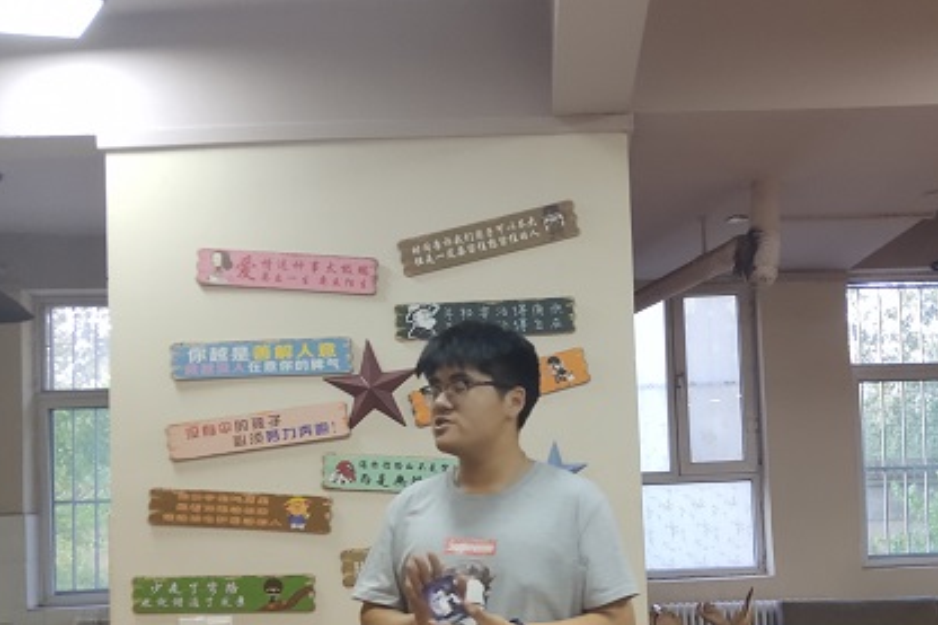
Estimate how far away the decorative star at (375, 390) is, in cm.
355.7
